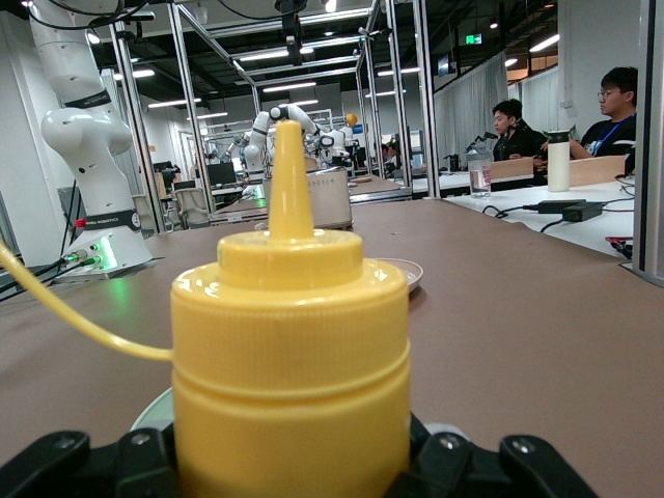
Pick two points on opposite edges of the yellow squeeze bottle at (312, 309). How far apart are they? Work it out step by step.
Actual size ≈ 5.3 cm
Opposite edges: (172, 311), (407, 308)
Size in the image = sqrt((407 - 172)^2 + (311 - 308)^2) = 235 px
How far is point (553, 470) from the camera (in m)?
0.095
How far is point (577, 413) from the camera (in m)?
0.287
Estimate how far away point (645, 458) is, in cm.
24.1
